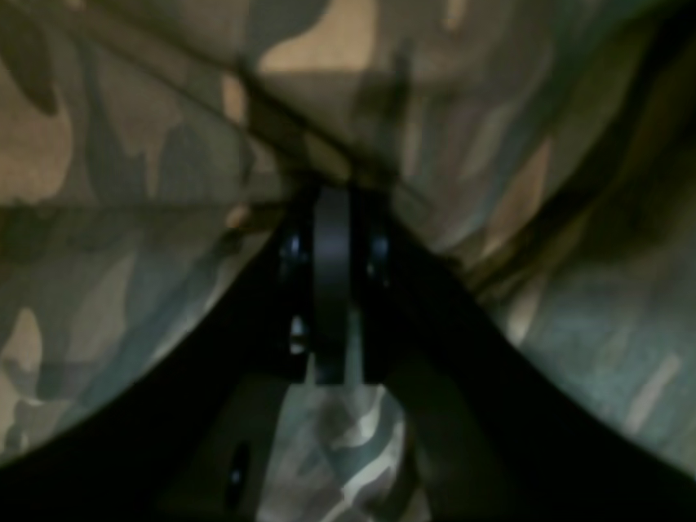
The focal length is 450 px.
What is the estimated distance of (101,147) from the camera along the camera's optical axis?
99mm

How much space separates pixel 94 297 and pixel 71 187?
29 millimetres

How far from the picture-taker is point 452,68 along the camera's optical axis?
0.310ft

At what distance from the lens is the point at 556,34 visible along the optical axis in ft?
0.305

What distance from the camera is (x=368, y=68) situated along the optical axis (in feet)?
0.306

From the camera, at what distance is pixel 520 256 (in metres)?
0.118

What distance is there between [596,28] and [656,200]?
0.044 meters

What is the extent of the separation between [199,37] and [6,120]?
48 millimetres

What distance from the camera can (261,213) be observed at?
0.109 meters

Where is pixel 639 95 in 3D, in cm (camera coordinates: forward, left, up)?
(10.0, -6.5, 3.7)

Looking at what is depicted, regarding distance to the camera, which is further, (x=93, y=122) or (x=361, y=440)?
(x=361, y=440)

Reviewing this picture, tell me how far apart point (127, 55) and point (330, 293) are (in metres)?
0.066

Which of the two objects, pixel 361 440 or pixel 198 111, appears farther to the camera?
pixel 361 440

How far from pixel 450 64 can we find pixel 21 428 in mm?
155

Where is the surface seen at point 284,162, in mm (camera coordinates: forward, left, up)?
(104, 15, 23)

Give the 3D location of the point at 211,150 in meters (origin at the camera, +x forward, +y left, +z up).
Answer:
(0.100, 0.031, 0.025)

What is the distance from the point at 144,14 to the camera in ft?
0.291

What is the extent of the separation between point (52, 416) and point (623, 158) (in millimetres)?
171

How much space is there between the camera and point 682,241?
111mm

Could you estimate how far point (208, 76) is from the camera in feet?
0.312

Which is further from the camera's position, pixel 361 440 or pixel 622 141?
pixel 361 440
